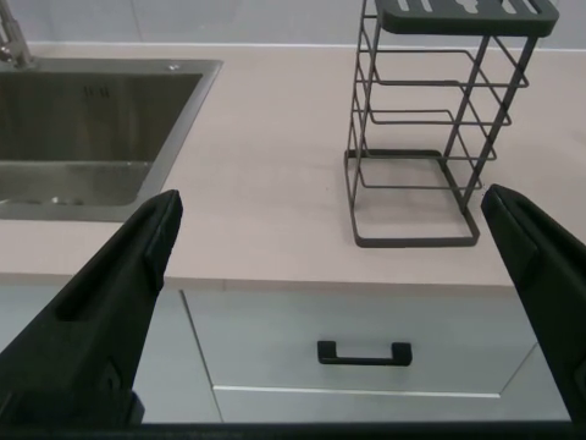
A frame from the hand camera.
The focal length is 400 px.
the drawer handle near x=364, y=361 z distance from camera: 42.8cm
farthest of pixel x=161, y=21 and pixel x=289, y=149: pixel x=161, y=21
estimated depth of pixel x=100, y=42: 81.1cm
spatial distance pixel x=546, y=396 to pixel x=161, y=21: 89.3cm
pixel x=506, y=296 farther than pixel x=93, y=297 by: 24.6cm
